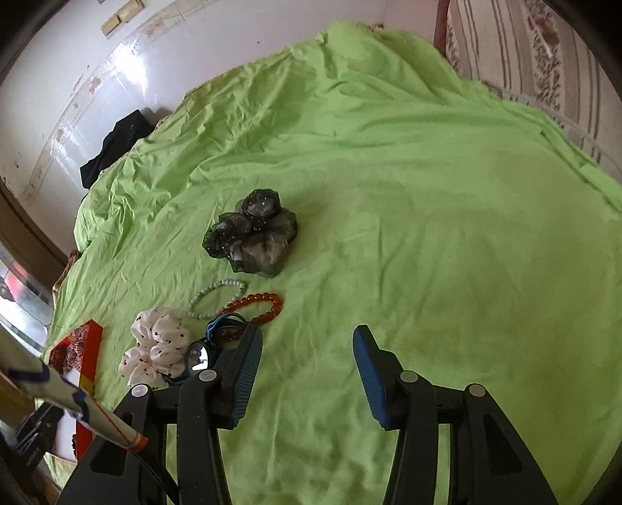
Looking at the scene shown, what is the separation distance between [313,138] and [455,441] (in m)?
0.403

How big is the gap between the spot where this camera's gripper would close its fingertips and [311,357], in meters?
0.043

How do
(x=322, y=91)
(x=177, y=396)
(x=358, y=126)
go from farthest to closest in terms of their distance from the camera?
(x=322, y=91), (x=358, y=126), (x=177, y=396)

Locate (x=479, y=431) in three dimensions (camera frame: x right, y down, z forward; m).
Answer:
(0.051, 0.048, 0.044)

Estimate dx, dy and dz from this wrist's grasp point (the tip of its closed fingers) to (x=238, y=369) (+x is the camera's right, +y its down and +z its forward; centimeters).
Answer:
(-2.6, 0.1, -4.9)

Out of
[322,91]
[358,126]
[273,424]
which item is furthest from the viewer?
[322,91]

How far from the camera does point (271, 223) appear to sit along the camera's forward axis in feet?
0.745

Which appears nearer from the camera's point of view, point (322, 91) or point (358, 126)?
point (358, 126)

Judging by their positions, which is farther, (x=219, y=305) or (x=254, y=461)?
(x=219, y=305)

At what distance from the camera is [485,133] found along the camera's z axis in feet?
0.658

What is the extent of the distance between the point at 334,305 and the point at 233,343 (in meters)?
0.096

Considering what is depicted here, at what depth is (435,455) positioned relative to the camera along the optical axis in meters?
0.040

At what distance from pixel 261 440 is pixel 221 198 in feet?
1.148

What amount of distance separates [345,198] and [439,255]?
0.405ft

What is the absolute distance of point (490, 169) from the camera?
17.9cm

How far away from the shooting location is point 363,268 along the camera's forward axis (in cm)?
18.8

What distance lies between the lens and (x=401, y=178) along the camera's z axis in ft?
0.752

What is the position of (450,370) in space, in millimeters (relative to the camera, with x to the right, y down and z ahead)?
(88, 63, 117)

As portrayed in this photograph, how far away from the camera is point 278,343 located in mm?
179

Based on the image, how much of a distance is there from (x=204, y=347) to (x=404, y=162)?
0.935 ft

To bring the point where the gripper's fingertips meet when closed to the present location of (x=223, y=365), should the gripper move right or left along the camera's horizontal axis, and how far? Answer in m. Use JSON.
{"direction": "left", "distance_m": 0.033}

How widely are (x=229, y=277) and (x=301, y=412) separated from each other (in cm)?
16.3

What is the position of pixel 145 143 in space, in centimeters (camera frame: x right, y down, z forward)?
(-37.4, -29.1, 40.5)

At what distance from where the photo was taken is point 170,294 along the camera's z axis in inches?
10.56

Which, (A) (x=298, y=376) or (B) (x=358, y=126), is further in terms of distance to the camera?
(B) (x=358, y=126)

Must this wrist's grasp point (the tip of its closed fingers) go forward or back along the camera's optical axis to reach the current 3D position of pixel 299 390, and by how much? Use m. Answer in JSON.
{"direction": "forward", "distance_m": 0.021}

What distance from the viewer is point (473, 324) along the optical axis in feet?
0.412
